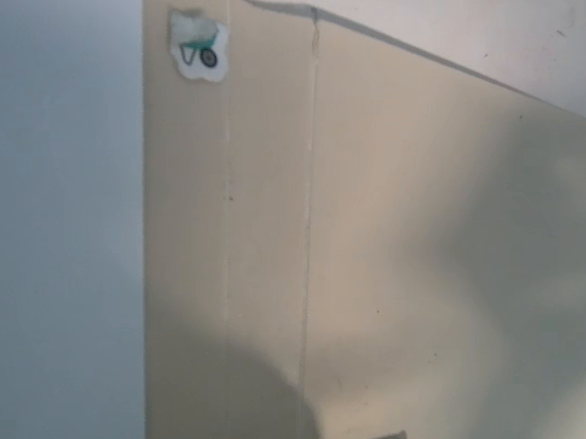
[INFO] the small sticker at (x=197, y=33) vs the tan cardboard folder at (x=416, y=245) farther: The tan cardboard folder
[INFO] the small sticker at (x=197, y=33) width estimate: 11 millimetres
